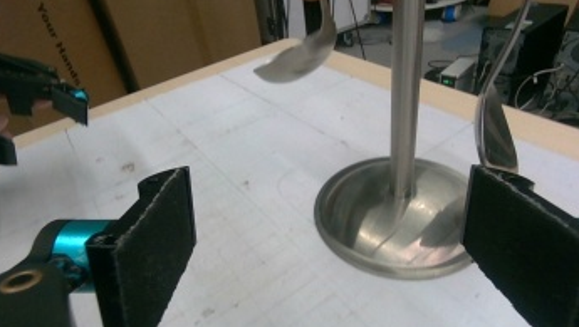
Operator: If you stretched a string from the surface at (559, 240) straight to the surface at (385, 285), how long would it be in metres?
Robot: 0.20
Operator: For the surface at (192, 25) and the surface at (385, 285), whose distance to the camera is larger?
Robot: surface at (192, 25)
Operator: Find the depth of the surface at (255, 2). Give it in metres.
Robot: 2.14
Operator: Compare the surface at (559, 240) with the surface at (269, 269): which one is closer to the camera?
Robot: surface at (559, 240)
